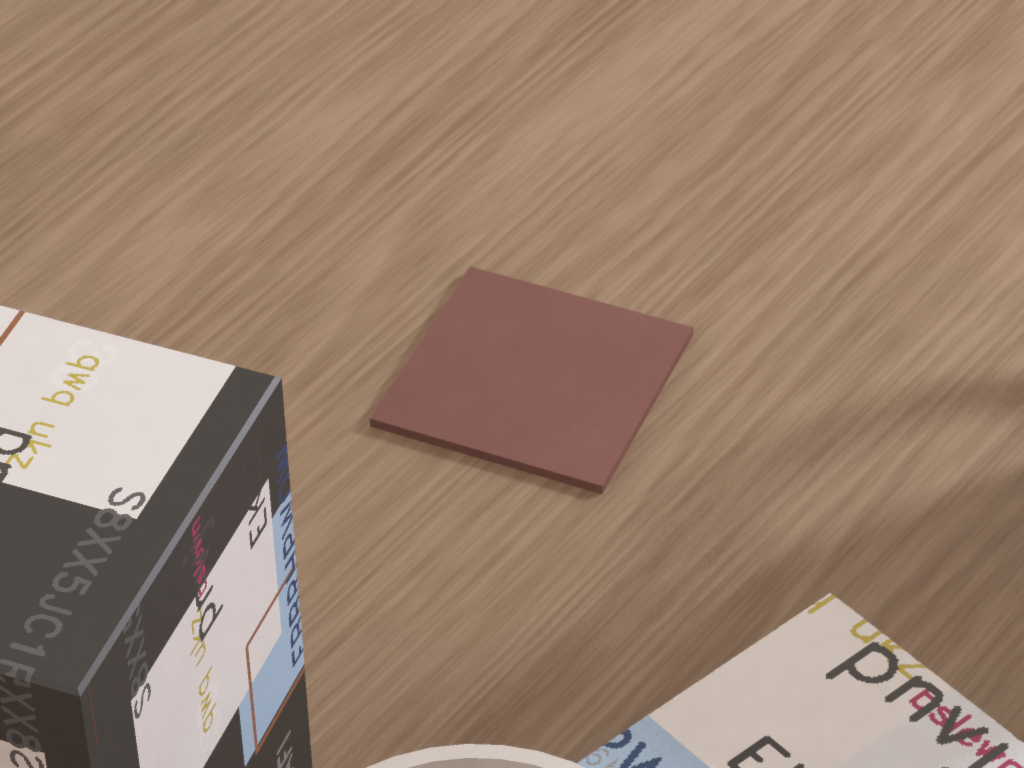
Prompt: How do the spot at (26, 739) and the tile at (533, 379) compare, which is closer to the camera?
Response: The spot at (26, 739)

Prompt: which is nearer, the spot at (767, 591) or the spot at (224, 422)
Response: The spot at (224, 422)

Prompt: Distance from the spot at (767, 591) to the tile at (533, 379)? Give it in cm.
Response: ~8.1 centimetres

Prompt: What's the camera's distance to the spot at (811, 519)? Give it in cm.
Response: ~71.4 centimetres

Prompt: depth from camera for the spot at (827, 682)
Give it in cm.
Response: ~64.2 centimetres

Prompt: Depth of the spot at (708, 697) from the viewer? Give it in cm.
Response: ~63.9 centimetres

